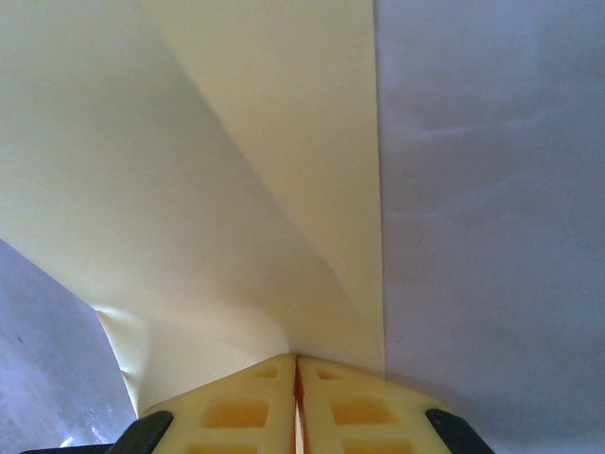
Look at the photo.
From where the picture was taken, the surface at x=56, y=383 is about 18.4 centimetres away.
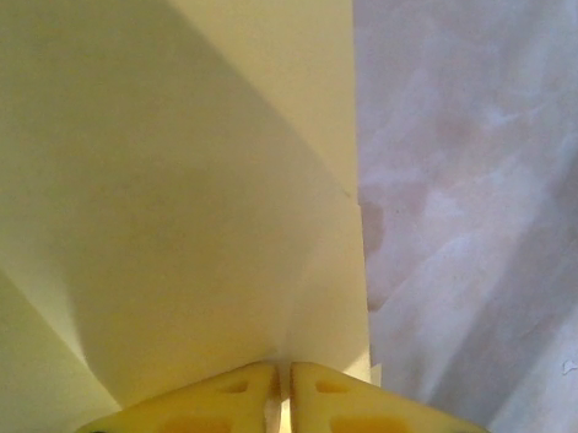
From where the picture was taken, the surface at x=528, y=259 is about 14.5 centimetres away.
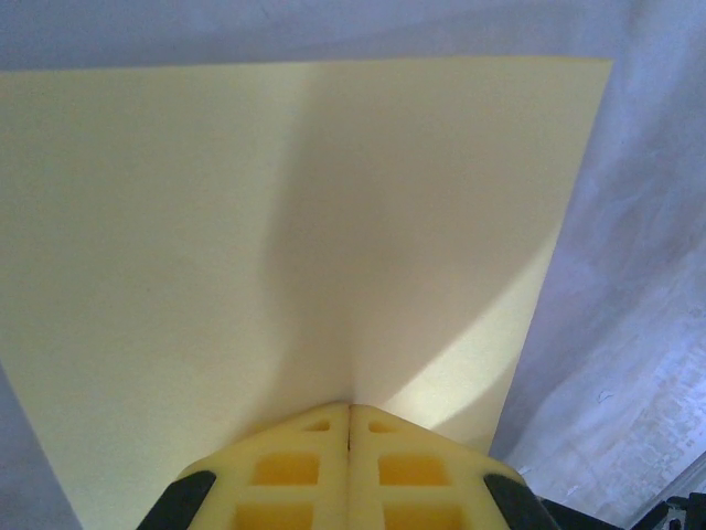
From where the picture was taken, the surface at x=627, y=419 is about 22.6 centimetres away.
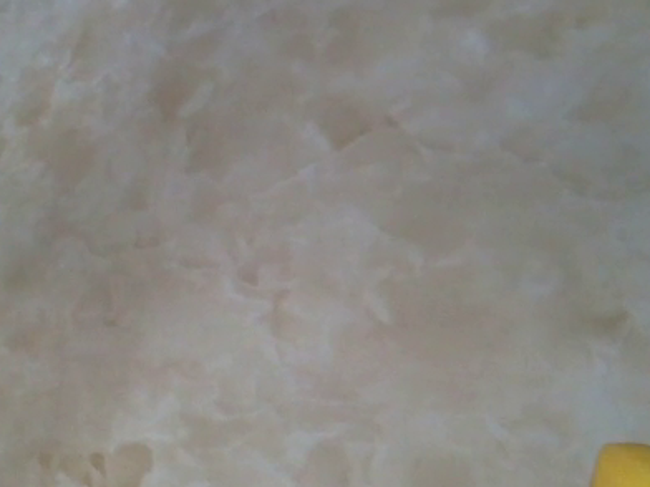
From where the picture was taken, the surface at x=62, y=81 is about 44.4 centimetres away.
